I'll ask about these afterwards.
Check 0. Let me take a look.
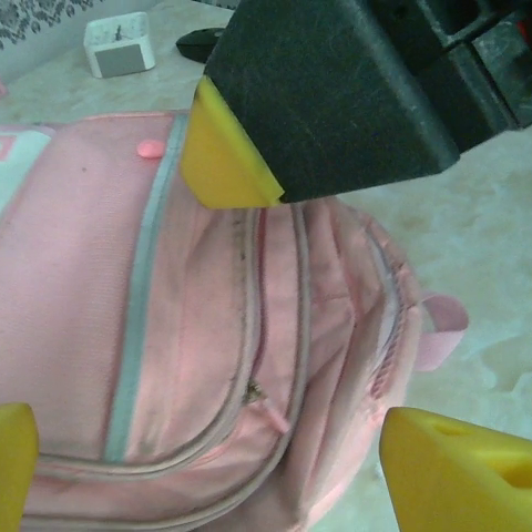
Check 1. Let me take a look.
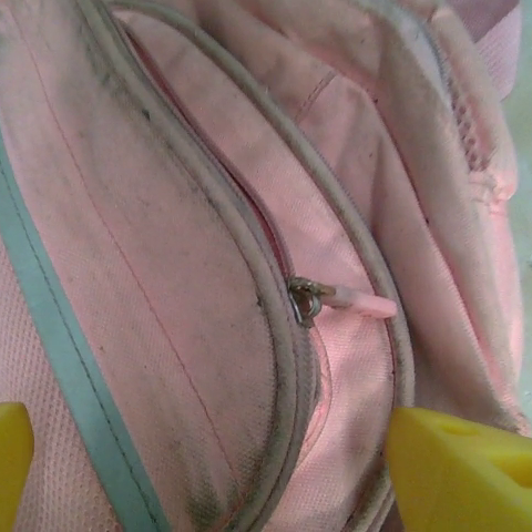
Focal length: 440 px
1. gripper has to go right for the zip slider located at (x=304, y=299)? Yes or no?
yes
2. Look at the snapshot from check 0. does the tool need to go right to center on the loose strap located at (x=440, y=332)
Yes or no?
yes
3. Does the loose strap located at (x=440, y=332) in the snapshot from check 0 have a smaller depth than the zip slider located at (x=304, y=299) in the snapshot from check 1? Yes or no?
no
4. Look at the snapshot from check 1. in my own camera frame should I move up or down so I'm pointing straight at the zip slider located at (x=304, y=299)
up
